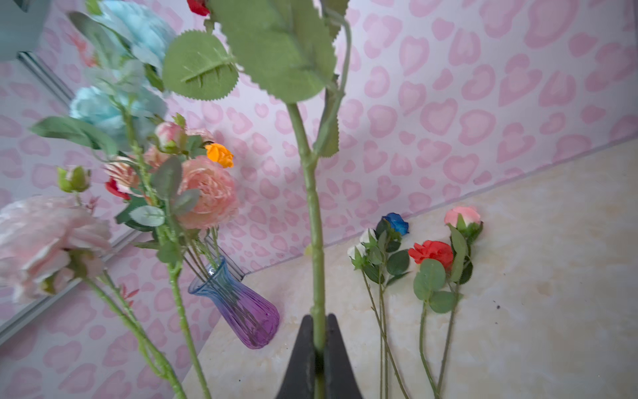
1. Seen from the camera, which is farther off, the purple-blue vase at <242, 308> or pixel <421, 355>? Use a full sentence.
Between the purple-blue vase at <242, 308> and pixel <421, 355>, the greater distance from the camera belongs to the purple-blue vase at <242, 308>.
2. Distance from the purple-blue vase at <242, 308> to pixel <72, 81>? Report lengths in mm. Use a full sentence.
distance from pixel <72, 81> to the purple-blue vase at <242, 308> is roughly 848 mm
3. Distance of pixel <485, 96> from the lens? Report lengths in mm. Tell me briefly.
Pixel <485, 96> is at a depth of 447 mm.
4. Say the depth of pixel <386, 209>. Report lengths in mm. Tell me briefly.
Pixel <386, 209> appears at a camera distance of 638 mm.
